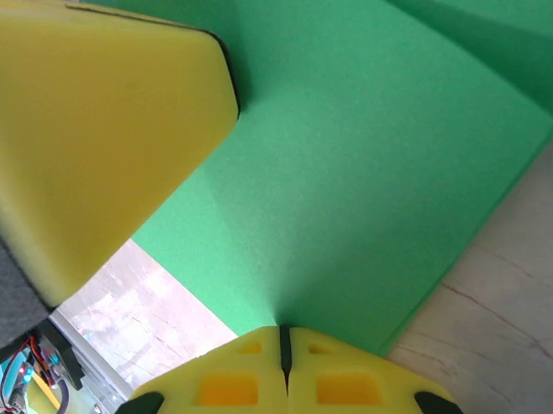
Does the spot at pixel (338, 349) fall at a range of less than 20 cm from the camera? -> yep
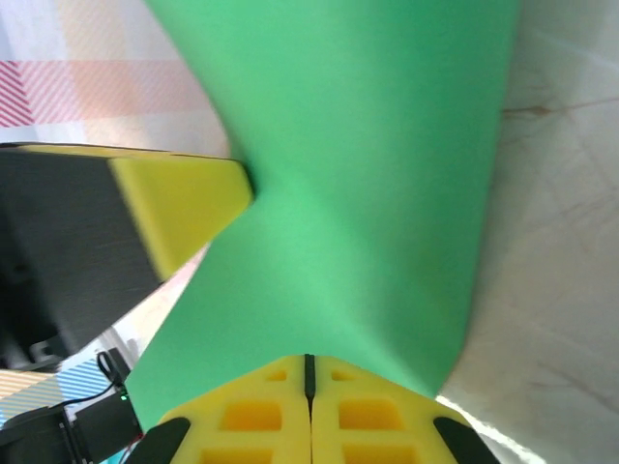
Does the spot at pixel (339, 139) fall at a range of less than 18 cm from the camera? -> yep
